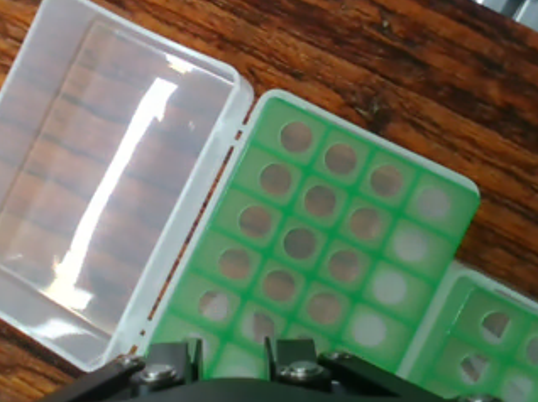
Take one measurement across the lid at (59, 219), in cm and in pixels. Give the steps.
True size ≈ 16.6 cm
Edges: (10, 321), (152, 33)
Size in pixels = √((152 − 10)² + (321 − 33)²) = 321 px
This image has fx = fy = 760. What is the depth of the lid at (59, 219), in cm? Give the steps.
Depth = focal length × true size ÷ size in pixels = 760 × 16.6 ÷ 321 = 39.3 cm
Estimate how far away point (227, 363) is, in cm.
27.4
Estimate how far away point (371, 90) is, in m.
0.405
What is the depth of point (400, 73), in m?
0.405
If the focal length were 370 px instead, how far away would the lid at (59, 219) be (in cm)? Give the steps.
Depth = focal length × true size ÷ size in pixels = 370 × 16.6 ÷ 321 = 19.1 cm
